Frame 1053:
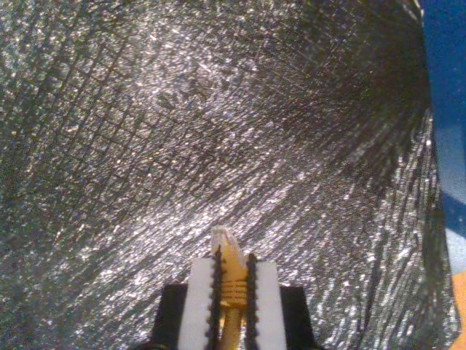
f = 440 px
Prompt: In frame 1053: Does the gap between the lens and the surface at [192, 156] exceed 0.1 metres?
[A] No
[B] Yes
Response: [B]

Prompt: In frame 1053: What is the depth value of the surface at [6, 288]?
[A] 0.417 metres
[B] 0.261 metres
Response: [B]

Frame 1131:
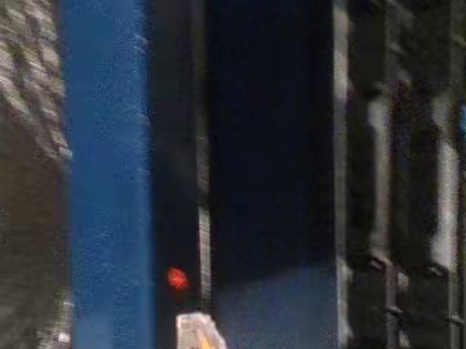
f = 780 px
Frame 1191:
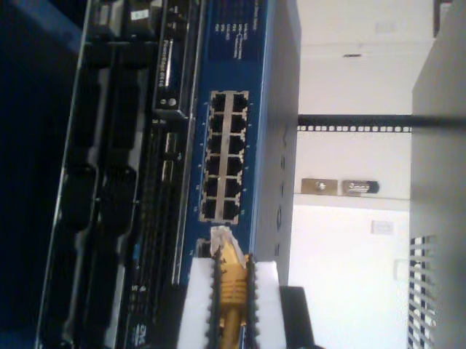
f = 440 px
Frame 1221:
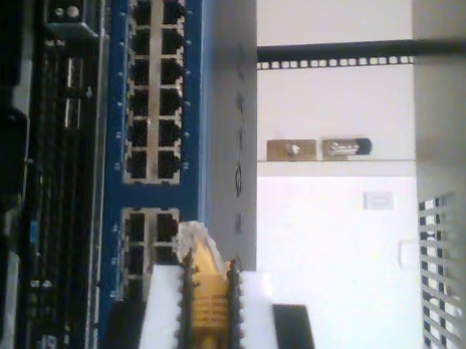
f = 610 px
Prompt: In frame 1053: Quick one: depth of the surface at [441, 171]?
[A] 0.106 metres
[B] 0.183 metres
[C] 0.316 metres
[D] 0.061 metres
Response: [C]

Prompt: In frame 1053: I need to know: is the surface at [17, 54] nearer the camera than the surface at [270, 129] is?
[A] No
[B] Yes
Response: [B]

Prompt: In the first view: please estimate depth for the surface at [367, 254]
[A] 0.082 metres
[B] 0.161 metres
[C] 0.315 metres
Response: [C]

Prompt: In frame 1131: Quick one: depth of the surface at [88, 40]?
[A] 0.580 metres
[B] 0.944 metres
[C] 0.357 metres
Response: [C]

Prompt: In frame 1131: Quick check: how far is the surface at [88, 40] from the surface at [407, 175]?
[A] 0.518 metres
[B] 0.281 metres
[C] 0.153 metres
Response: [C]

